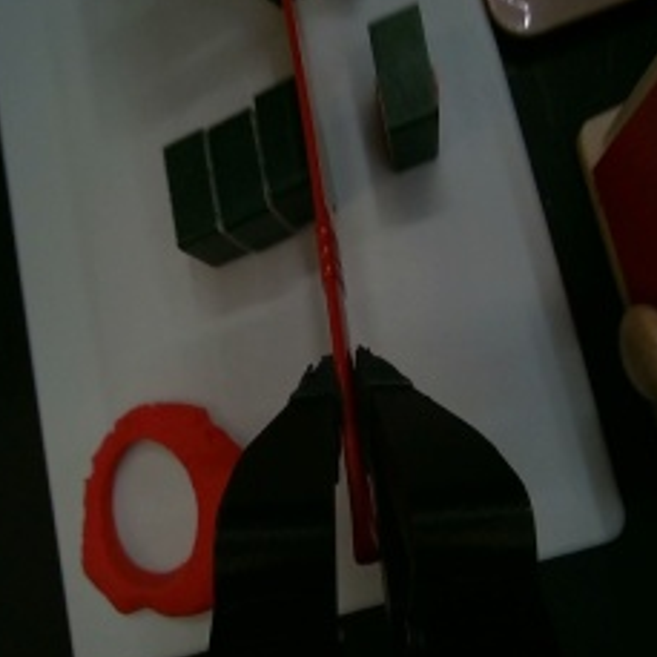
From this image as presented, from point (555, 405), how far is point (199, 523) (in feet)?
0.55

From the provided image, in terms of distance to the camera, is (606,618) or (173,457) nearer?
(606,618)

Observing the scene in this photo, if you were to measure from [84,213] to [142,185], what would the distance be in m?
0.04

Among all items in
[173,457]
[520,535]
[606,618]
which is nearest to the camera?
[520,535]

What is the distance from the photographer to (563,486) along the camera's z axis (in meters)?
0.19

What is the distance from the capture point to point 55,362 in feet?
0.82

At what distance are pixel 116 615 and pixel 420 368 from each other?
0.598ft

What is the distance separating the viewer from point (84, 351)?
0.25 meters

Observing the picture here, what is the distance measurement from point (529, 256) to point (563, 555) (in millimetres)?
97

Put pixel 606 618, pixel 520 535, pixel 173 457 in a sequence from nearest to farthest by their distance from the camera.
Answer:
1. pixel 520 535
2. pixel 606 618
3. pixel 173 457

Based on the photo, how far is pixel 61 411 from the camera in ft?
0.81

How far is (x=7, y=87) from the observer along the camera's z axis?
0.27 metres

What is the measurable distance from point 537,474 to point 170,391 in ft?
0.58

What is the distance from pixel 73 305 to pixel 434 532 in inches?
9.58

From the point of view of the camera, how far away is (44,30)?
0.890 feet

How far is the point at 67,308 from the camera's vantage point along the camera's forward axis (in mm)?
252

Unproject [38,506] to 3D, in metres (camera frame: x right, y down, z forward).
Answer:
(-0.161, 0.074, 0.247)

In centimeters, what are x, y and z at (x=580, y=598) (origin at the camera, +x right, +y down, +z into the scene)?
(10.5, 8.4, 18.6)

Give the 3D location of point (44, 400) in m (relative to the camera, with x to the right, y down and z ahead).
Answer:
(-0.160, 0.030, 0.252)

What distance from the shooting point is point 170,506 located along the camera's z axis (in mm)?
229

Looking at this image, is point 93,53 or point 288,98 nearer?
point 288,98

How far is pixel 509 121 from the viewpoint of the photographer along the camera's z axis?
0.21 m
